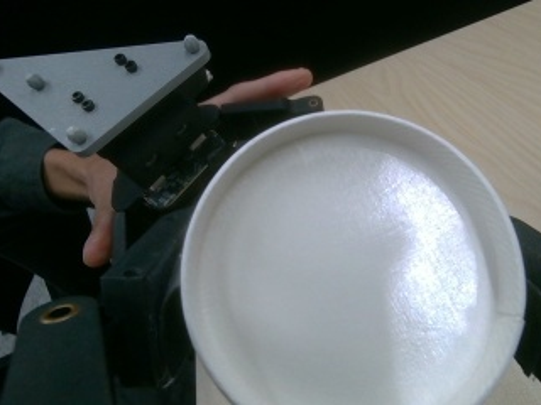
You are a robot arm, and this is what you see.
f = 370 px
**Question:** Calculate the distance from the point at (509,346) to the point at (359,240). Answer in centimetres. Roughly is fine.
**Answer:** Approx. 3 centimetres.

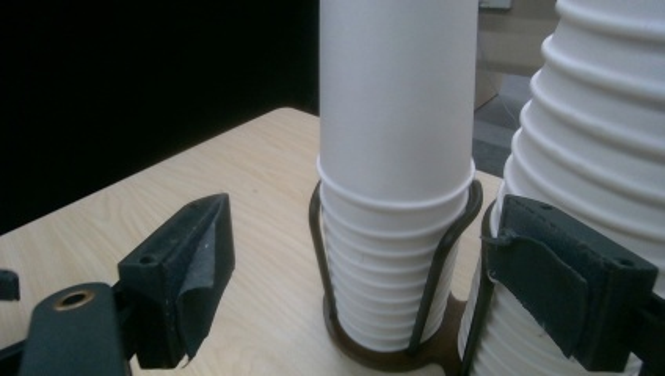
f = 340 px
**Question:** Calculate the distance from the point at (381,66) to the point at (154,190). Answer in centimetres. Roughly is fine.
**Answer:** Approx. 41 centimetres.

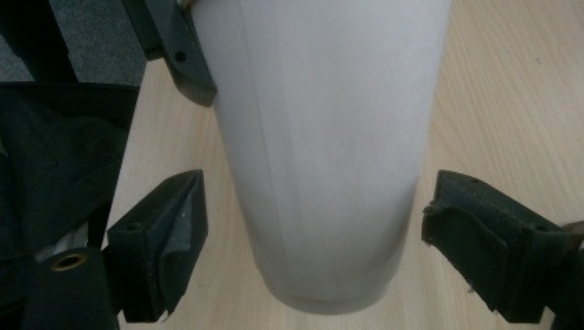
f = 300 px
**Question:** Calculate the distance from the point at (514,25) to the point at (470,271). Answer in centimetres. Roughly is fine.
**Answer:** Approx. 36 centimetres.

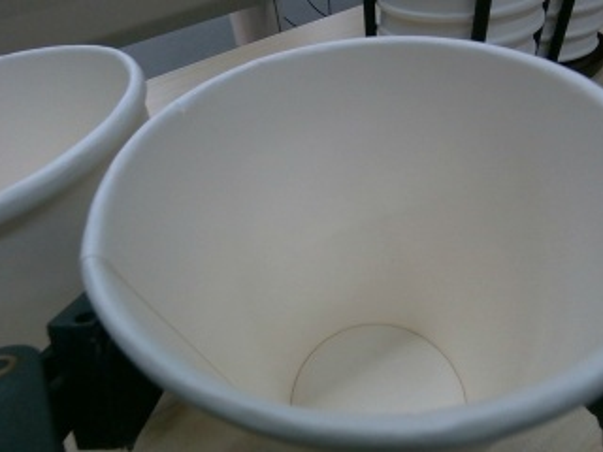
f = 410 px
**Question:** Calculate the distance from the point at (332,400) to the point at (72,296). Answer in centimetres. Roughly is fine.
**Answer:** Approx. 9 centimetres.

